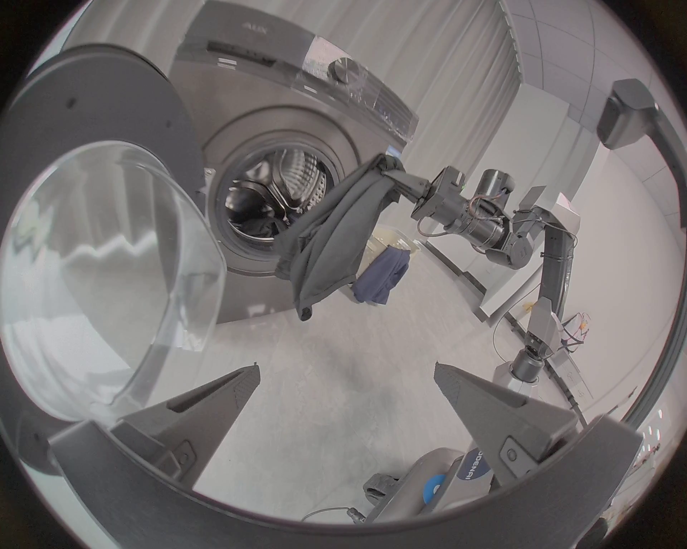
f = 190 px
Now determine: the point at [431, 154] or the point at [490, 267], which is farther from the camera?

The point at [490, 267]

What's the depth of the point at [340, 256] in this frame? (Unit: millimetres)

About 288 mm

which is deeper the point at [470, 365] or the point at [361, 146]

The point at [470, 365]

Compare the depth of the point at [461, 161] and the point at [229, 235]; which is closer to the camera?

The point at [229, 235]

